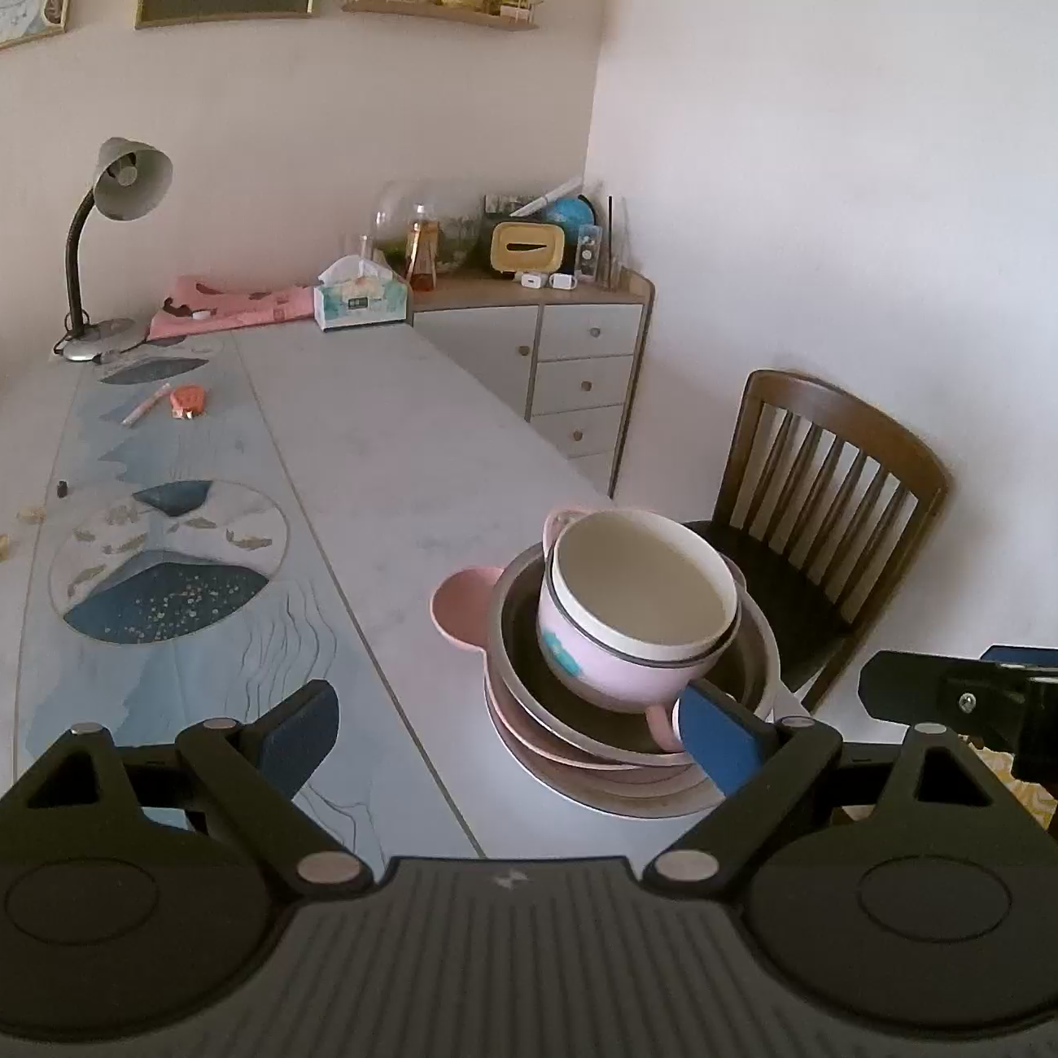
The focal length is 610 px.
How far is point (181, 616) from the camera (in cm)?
45.1
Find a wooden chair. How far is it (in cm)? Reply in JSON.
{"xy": [833, 481], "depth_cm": 105.8}
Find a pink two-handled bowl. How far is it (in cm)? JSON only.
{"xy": [597, 668], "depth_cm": 33.4}
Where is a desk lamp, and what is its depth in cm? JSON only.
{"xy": [109, 212], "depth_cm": 72.8}
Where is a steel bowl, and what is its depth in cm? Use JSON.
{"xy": [508, 627], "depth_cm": 36.6}
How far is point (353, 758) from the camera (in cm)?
37.2
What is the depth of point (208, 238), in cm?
110.3
